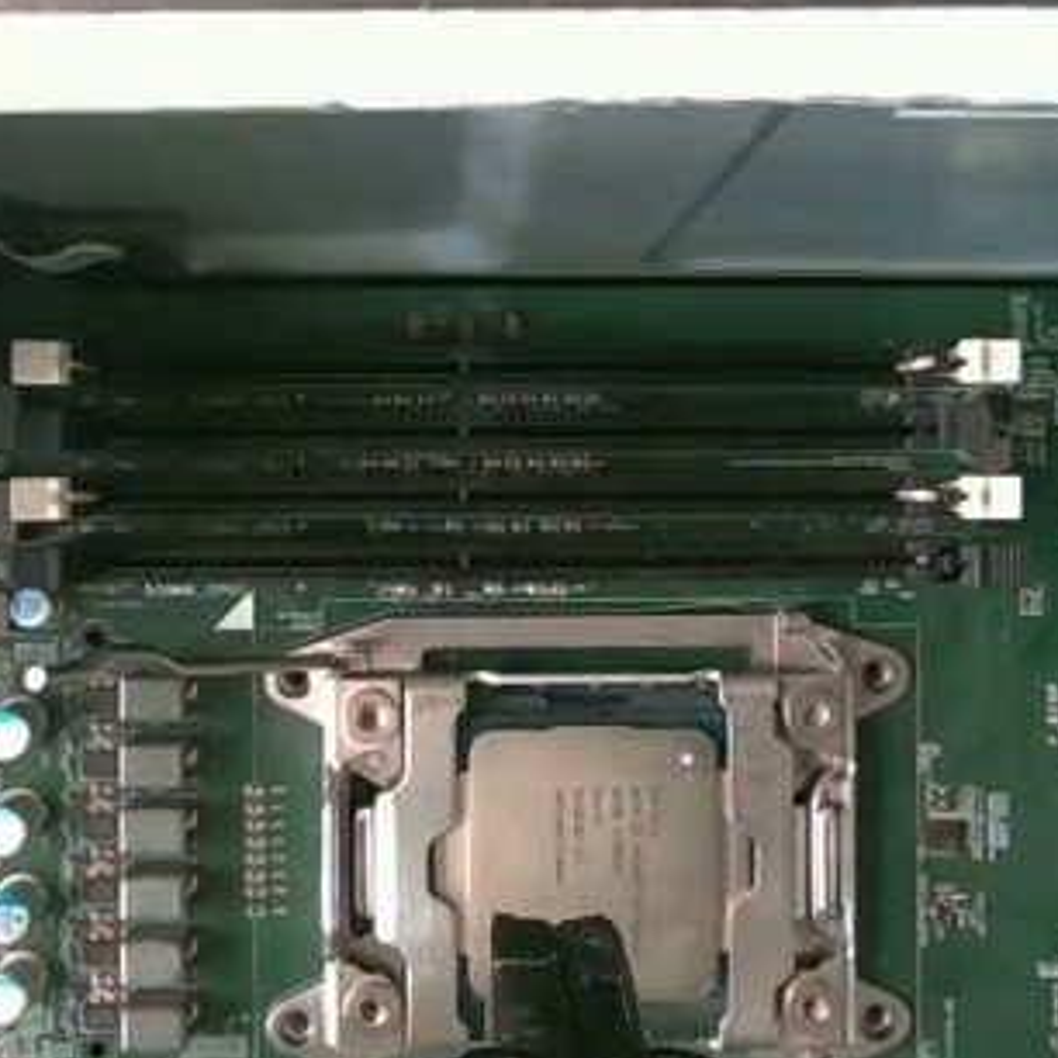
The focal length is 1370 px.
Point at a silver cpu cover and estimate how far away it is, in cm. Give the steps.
Position in the image: (717, 852)
Endpoints: (326, 845), (852, 845)
Size in the image = 852 - 326 = 526 px
Physical size: about 8.2 cm
Distance from the camera = focal length * physical size / size in the image = 1370 * 8.2 / 526 = 21.4 cm
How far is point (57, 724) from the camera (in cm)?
21.9
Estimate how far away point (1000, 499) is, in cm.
20.3
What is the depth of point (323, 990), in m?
0.217
